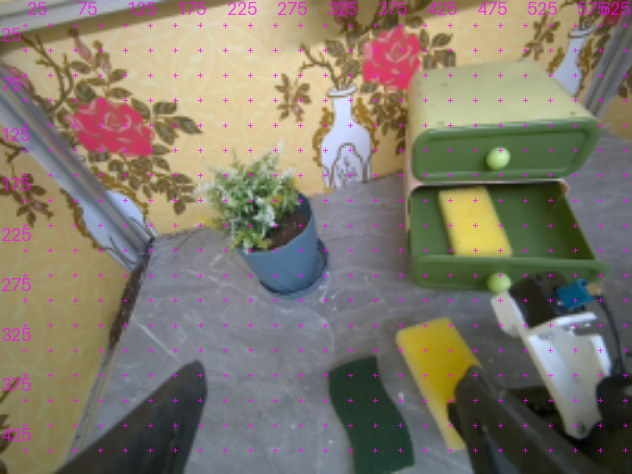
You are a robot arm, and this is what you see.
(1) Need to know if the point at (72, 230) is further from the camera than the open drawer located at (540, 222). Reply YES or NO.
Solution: YES
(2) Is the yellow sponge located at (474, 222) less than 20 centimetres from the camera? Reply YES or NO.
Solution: NO
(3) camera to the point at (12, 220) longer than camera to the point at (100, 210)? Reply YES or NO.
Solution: NO
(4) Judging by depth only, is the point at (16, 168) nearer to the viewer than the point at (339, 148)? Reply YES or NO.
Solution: YES
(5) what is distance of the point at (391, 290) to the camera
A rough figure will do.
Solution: 44 centimetres
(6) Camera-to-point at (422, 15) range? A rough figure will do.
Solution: 48 centimetres
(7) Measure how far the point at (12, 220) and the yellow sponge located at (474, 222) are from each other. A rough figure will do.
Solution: 65 centimetres
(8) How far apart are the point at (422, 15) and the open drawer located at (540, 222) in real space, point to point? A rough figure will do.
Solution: 42 centimetres
